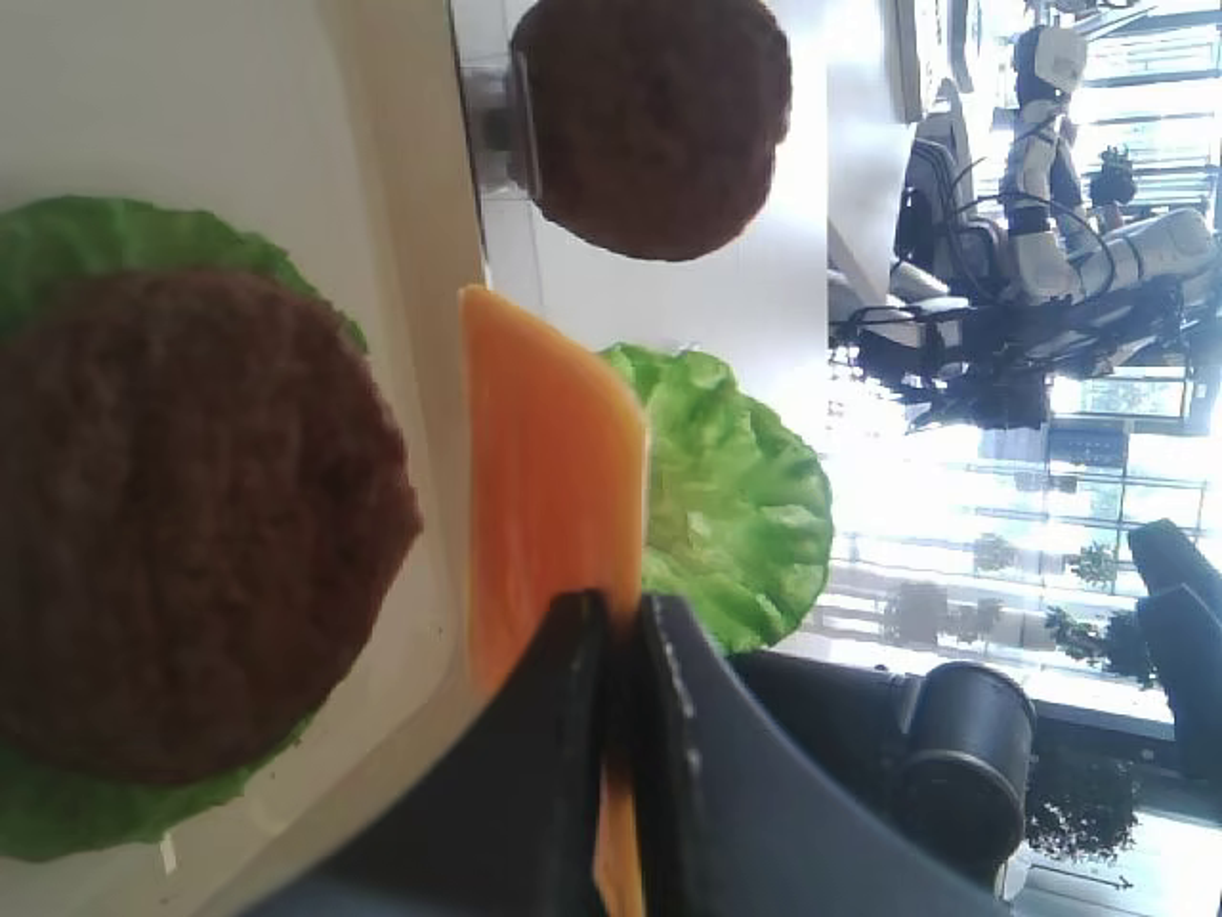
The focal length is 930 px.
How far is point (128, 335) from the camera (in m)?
0.146
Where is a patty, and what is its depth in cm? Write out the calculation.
Position in the image: (210, 520)
Opposite edges: (210, 272), (210, 774)
Size in pixels = 774 - 272 = 502 px
Physical size ≈ 8.7 cm
Distance from the camera = focal length * physical size / size in pixels = 930 * 8.7 / 502 = 16.1 cm
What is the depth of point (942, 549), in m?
4.424
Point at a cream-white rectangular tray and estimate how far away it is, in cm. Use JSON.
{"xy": [302, 119], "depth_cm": 22.6}
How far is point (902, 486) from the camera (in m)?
4.452
